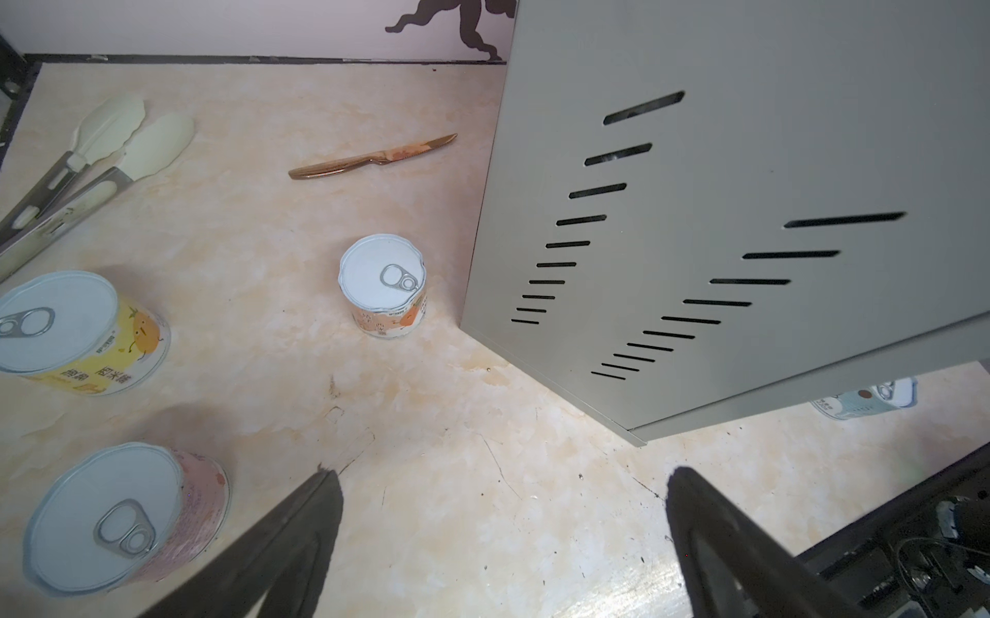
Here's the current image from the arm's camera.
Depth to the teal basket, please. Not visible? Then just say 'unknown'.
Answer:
unknown
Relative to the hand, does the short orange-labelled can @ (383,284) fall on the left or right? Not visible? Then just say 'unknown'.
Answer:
Left
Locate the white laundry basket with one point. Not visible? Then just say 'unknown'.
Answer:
unknown
